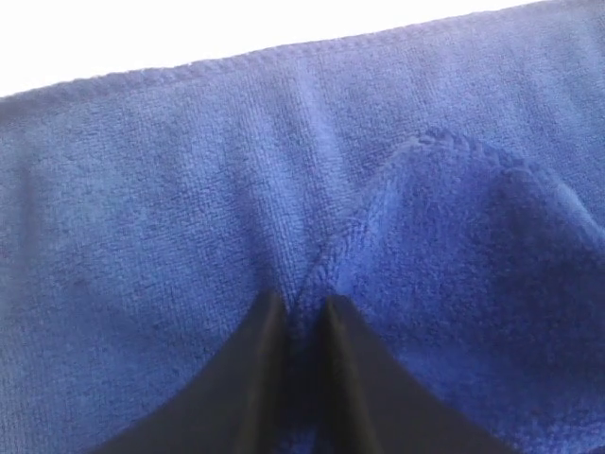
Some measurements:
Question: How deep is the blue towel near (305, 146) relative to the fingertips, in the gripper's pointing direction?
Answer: 34 mm.

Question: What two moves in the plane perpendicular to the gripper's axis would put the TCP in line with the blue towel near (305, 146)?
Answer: Right 2 mm, up 40 mm.

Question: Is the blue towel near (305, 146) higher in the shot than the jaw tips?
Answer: Yes.

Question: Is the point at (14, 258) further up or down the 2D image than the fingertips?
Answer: Up.

